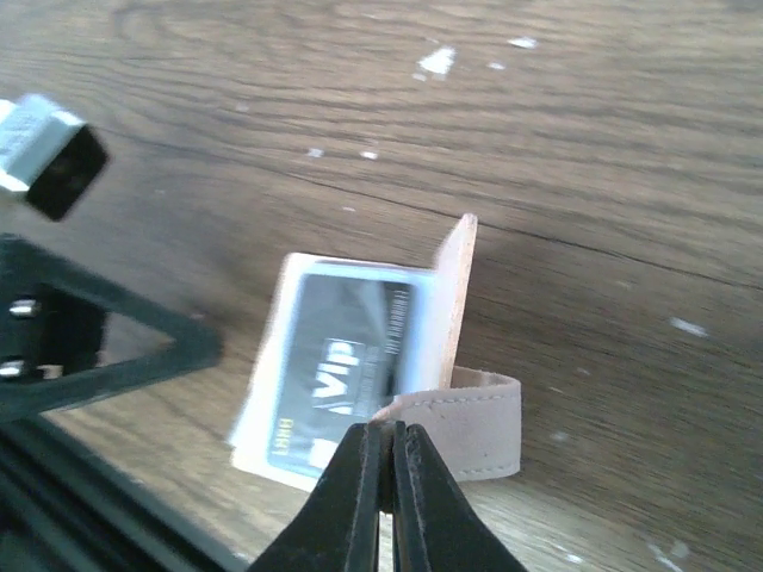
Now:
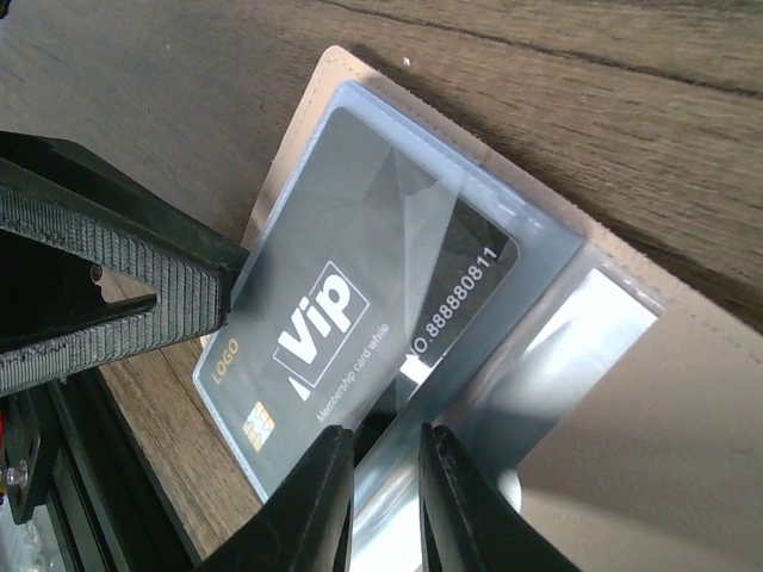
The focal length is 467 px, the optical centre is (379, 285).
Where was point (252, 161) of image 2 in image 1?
[246, 260]
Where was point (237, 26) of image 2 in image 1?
[228, 184]
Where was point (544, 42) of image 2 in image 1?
[413, 203]
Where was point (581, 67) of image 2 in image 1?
[429, 214]
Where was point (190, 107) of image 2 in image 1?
[185, 230]
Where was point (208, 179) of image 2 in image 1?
[206, 273]
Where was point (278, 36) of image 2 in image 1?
[261, 191]
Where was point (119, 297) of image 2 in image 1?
hidden
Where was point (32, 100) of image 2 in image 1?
out of view
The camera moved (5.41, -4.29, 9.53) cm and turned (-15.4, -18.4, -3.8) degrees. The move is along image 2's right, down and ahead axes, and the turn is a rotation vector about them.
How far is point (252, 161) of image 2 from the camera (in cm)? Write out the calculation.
Same point in image 1: (246, 260)
Lens distortion: small
Without the rotation = (246, 260) rotated by (15.4, 18.4, 3.8) degrees = (404, 128)
Shift in x = 404 − 252 = 152 px
Pixels from centre = 404 − 379 = 25 px
Depth = (focal length × move right − pixels from centre × move ahead) / shift = (467 × 5.41 − 25 × 9.53) / 152 = (2526.47 − 238.25) / 152 = 2288.22 / 152 = 15.1 cm
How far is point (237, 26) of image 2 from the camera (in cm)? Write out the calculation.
Same point in image 1: (228, 184)
Lens distortion: small
Without the rotation = (228, 184) rotated by (15.4, 18.4, 3.8) degrees = (388, 43)
Shift in x = 388 − 237 = 151 px
Pixels from centre = 388 − 379 = 9 px
Depth = (focal length × move right − pixels from centre × move ahead) / shift = (467 × 5.41 − 9 × 9.53) / 151 = (2526.47 − 85.77) / 151 = 2440.7 / 151 = 16.2 cm
